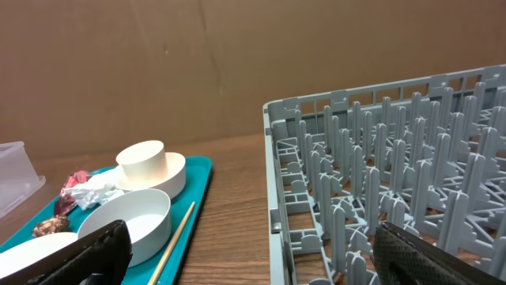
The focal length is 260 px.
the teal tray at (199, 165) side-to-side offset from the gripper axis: 11 centimetres to the left
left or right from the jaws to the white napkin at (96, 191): left
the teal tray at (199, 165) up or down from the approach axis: down
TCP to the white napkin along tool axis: 29 centimetres
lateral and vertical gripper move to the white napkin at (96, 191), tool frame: 27 centimetres to the left, 19 centimetres down
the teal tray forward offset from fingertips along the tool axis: 38 centimetres
